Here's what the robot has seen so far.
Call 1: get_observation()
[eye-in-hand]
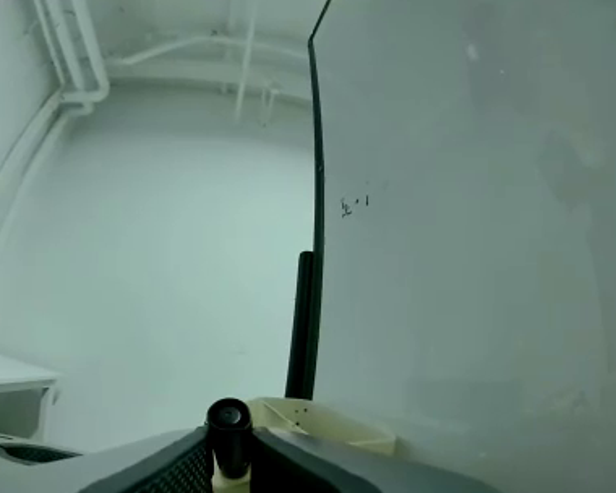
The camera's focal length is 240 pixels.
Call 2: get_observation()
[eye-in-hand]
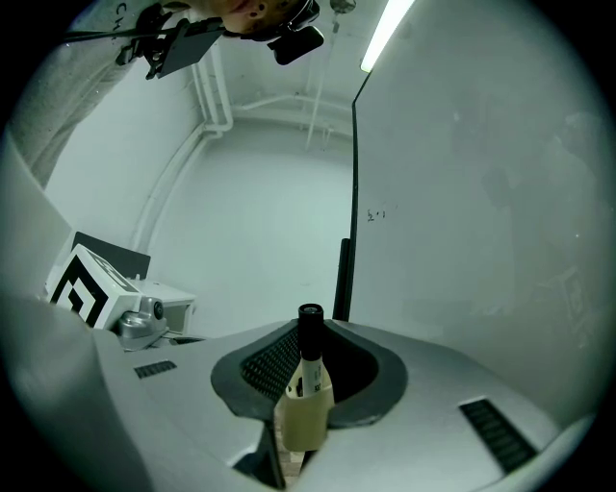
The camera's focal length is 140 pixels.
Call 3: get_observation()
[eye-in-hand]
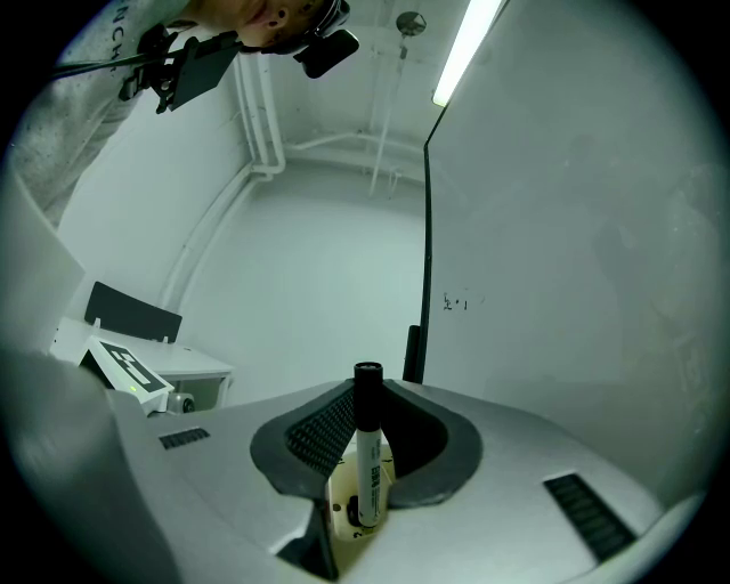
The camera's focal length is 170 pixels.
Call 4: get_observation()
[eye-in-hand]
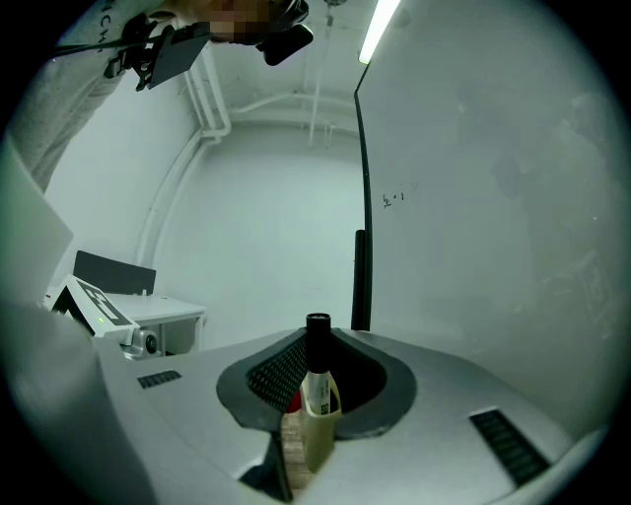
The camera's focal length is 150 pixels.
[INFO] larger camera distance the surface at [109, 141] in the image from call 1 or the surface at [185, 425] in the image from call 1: the surface at [109, 141] in the image from call 1
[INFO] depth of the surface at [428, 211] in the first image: 16.4 centimeters
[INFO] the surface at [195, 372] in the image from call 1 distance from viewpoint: 117.0 centimeters
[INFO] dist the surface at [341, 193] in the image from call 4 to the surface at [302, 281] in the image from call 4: 114.2 centimeters
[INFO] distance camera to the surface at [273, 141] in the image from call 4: 182.7 centimeters
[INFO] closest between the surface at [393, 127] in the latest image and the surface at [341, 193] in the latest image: the surface at [393, 127] in the latest image
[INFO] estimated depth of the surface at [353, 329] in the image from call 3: 146.8 centimeters
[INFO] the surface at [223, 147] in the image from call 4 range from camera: 170.4 centimeters
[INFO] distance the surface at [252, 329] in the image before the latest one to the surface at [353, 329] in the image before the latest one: 89.2 centimeters
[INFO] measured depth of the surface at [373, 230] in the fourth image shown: 22.9 centimeters
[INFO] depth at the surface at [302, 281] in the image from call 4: 144.1 centimeters
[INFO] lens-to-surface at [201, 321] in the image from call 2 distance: 118.8 centimeters
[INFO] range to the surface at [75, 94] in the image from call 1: 125.8 centimeters
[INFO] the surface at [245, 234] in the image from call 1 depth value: 166.0 centimeters
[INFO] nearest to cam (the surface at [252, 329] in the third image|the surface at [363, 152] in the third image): the surface at [252, 329] in the third image
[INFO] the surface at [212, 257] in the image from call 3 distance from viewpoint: 142.7 centimeters
